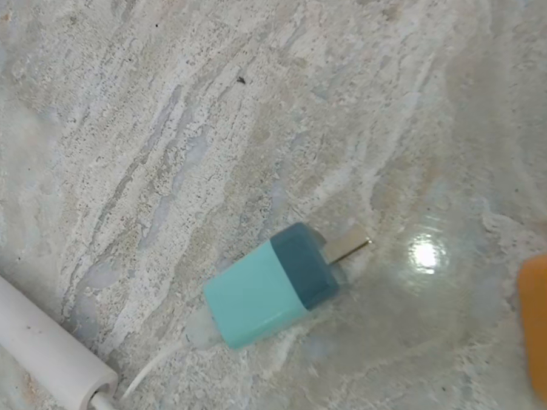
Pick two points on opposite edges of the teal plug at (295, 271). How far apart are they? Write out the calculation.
Physical size: about 8.8 cm
Edge pixels: (194, 342), (360, 226)
Size in pixels = sqrt((360 - 194)^2 + (342 - 226)^2) = 203 px
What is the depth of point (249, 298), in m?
0.144
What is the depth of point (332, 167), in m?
0.179
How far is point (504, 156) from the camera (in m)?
0.154
